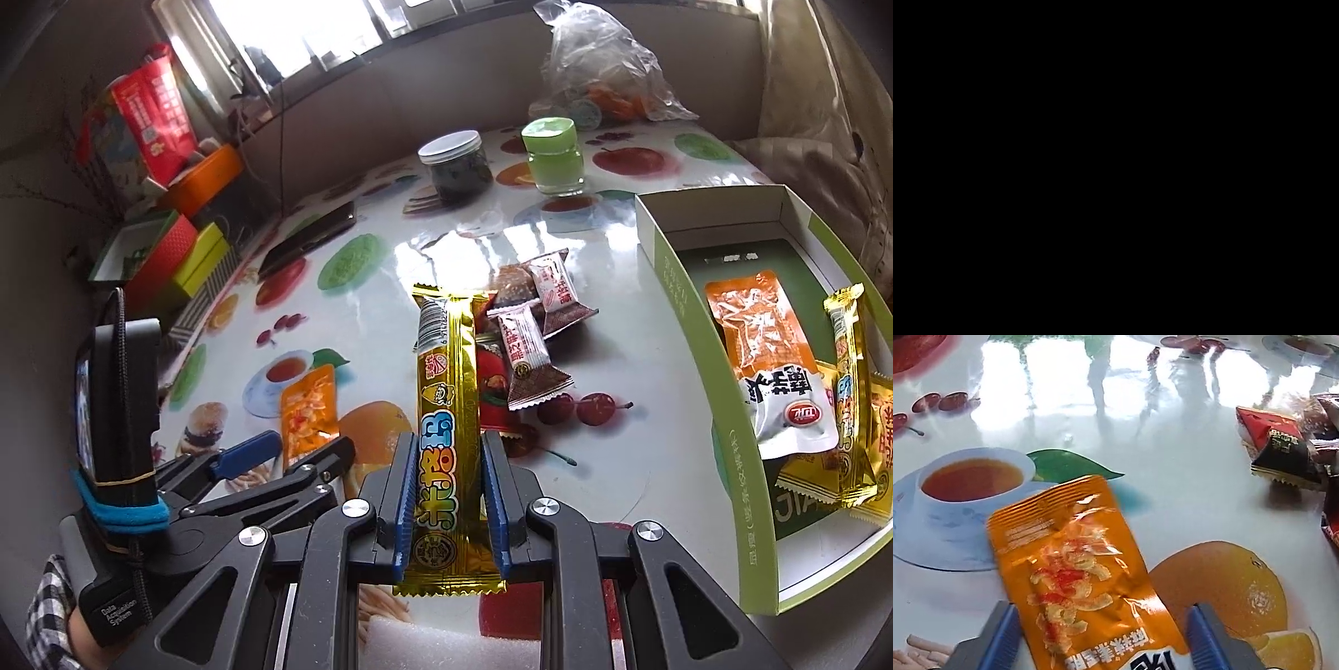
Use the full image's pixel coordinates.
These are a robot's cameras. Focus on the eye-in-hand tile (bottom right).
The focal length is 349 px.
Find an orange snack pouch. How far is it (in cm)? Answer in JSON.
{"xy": [1089, 633], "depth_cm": 11.4}
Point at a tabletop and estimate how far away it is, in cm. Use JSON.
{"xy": [1103, 367], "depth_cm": 20.2}
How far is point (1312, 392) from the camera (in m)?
0.199
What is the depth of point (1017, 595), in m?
0.124
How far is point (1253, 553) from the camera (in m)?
0.136
